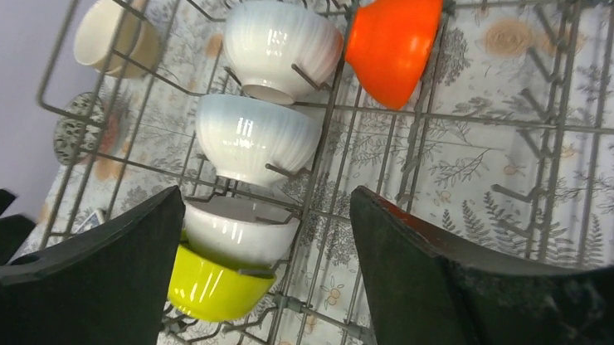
**am i left of the white bowl at 280,36**
yes

**gripper has to go right for the orange bowl at 397,23?**
yes

**Side of the yellow-green bowl at 216,294 with respect to the end effector: left or right?**
left

